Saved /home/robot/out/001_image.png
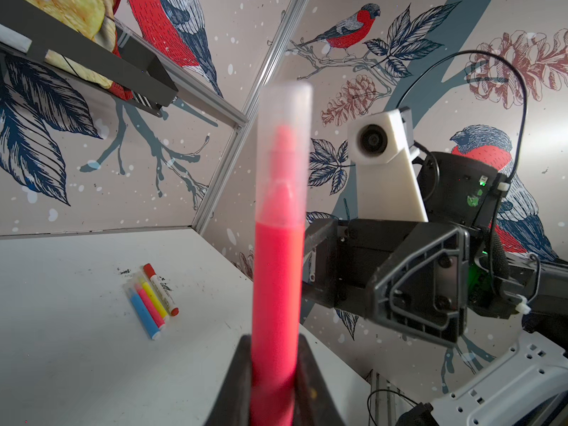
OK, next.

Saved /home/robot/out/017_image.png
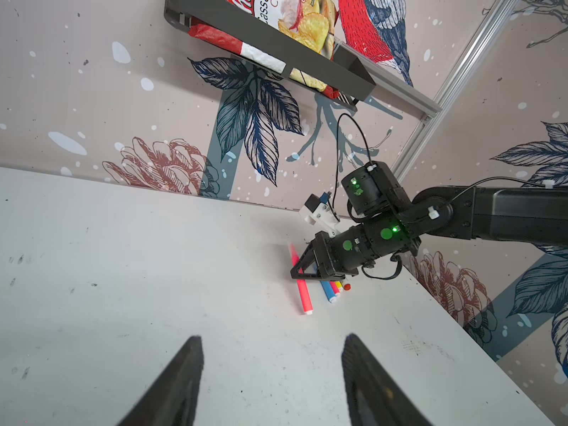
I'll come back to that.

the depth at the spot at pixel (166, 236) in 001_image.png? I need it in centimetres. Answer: 71.8cm
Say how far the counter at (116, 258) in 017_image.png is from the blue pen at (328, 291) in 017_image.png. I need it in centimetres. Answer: 39.2cm
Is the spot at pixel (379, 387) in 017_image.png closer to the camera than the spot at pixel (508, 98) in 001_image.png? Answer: Yes
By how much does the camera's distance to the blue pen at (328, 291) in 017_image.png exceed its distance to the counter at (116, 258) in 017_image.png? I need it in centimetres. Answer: 14.3cm
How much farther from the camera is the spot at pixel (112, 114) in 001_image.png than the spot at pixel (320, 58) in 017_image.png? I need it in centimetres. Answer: 10.2cm
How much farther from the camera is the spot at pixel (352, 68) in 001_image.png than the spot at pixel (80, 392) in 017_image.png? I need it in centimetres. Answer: 47.3cm
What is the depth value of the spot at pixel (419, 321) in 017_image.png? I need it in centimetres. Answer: 58.0cm
